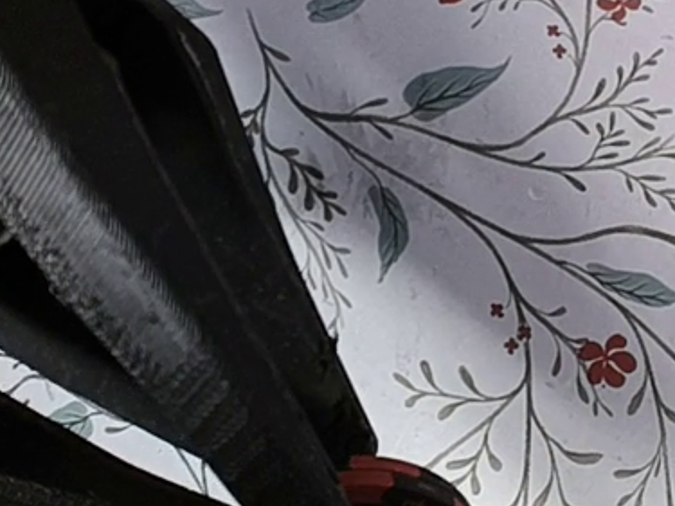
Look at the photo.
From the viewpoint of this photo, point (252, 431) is 6.0 centimeters away.
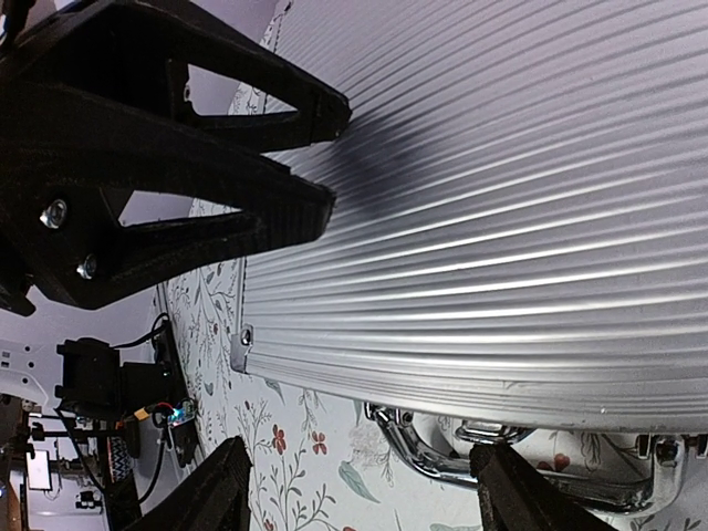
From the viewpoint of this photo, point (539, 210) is 6.1 centimeters away.
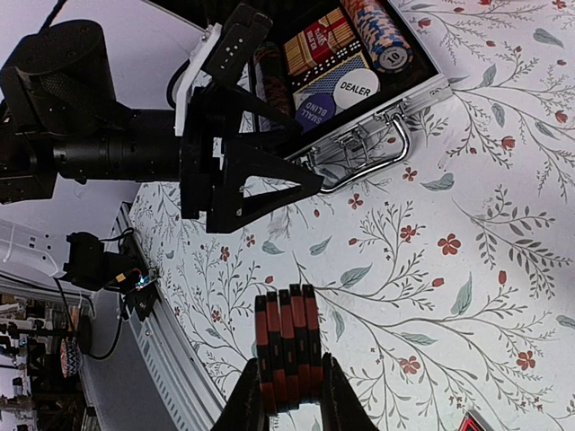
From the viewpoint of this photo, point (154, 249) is 49.0 centimeters away.
